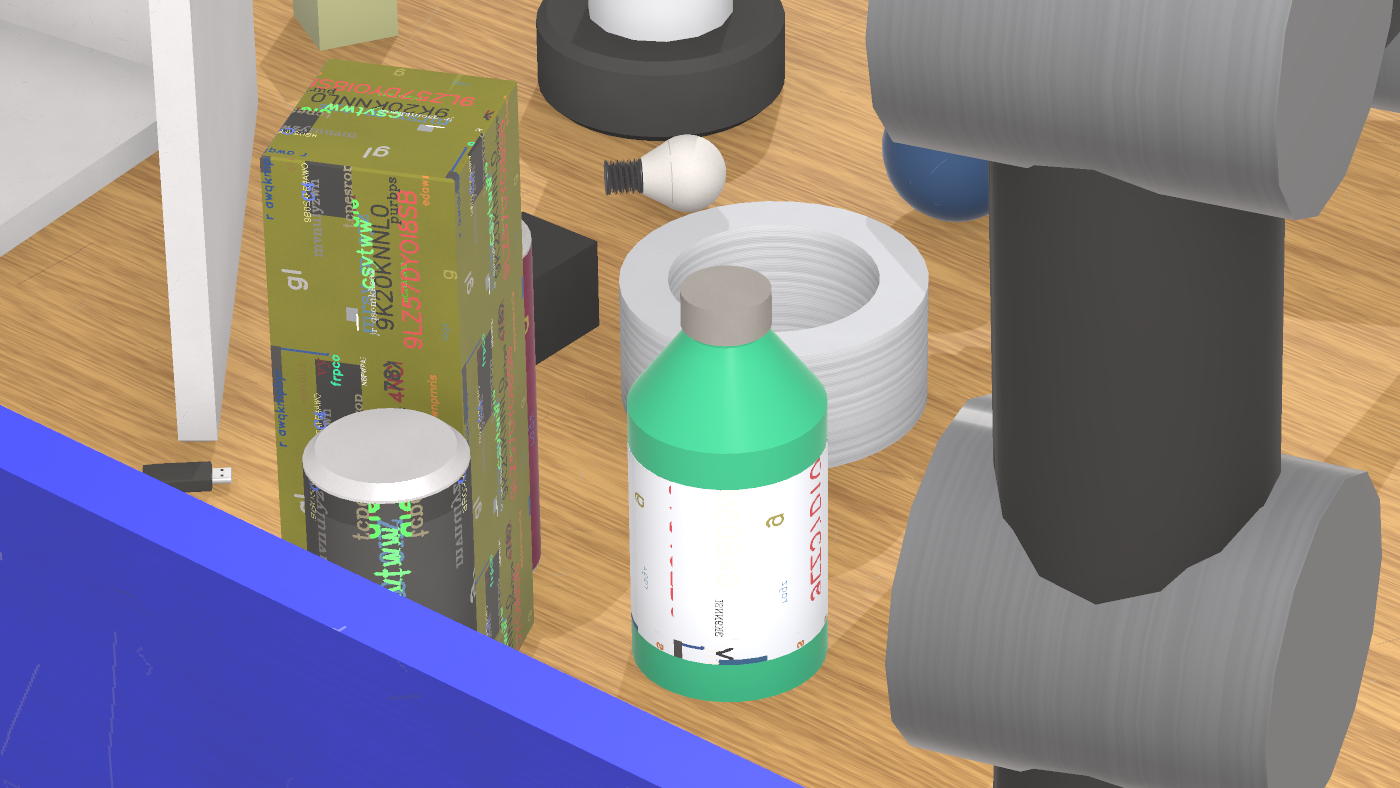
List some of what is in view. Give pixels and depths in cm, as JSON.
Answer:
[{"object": "bulb", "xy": [672, 174], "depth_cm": 226.4}]

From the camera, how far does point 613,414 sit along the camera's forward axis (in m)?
2.157

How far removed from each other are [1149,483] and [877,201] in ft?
2.011

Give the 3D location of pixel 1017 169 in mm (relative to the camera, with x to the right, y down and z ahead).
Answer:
(87, -62, 1646)

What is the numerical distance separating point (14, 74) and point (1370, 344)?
55.1cm

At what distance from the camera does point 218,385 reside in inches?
84.51

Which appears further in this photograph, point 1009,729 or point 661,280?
point 661,280

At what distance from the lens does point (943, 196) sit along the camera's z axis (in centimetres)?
224.5

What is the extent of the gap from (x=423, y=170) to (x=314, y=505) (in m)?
0.111

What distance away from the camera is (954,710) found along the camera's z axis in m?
1.743

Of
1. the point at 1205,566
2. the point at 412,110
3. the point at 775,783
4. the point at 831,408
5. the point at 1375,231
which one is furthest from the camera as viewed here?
the point at 1375,231

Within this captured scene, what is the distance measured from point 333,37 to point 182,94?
334 millimetres

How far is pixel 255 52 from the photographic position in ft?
7.860

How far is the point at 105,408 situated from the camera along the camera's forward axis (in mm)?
2164

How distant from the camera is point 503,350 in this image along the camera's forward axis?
1.957 meters

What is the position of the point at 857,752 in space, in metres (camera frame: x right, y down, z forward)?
(0.052, 0.118, 1.973)

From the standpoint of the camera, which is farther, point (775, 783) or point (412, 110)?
point (412, 110)

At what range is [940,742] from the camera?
1.763m
